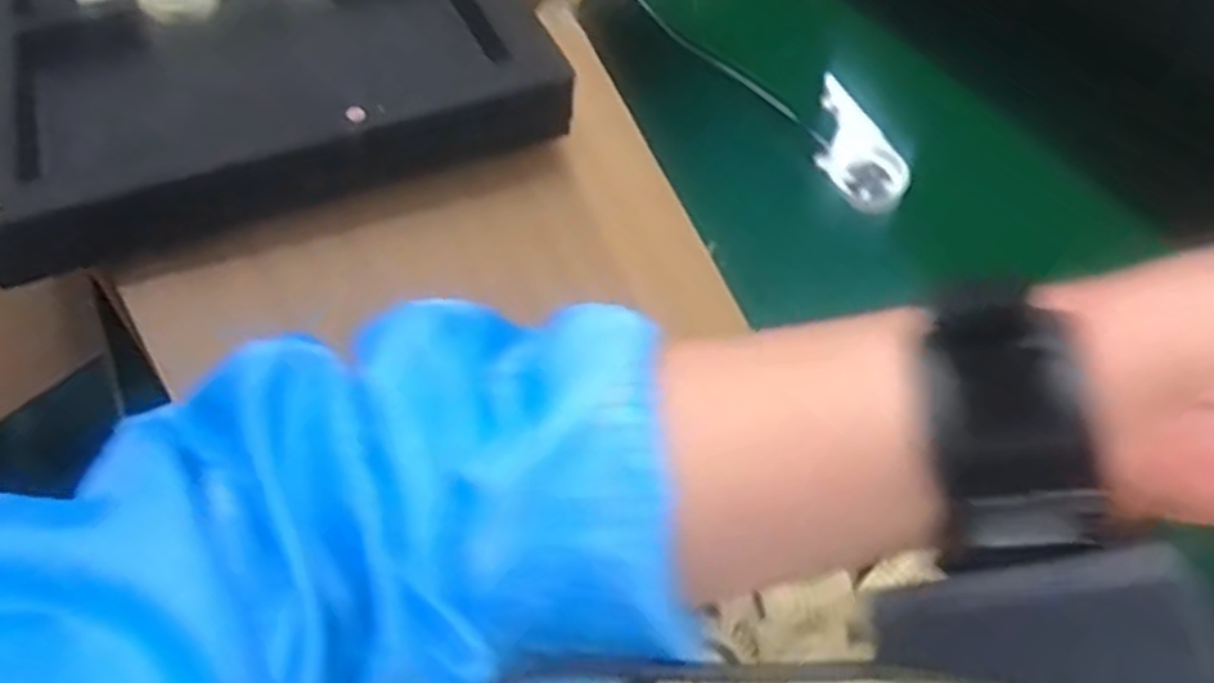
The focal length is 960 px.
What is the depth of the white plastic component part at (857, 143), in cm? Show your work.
Endpoints: (822, 87), (908, 191)
Physical span ≈ 8.2 cm
Span in pixels = sqrt((908 - 822)^2 + (191 - 87)^2) = 135 px
Distance = focal length * physical span / span in pixels = 960 * 8.2 / 135 = 58.3 cm
